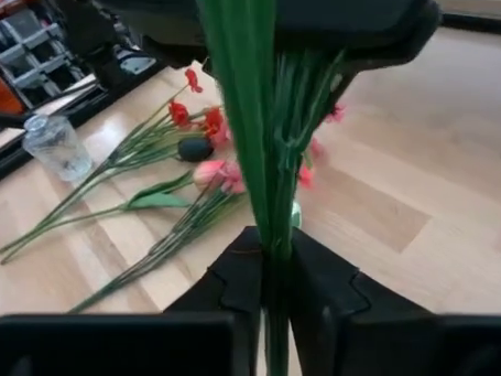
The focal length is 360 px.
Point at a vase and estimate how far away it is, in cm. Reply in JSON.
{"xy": [57, 146], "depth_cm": 50.7}
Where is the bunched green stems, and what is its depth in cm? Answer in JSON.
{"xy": [250, 84], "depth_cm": 7.3}
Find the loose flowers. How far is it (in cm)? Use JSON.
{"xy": [156, 189], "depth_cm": 45.4}
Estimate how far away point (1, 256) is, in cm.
47.1
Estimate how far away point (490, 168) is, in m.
0.34
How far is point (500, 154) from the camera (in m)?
0.35
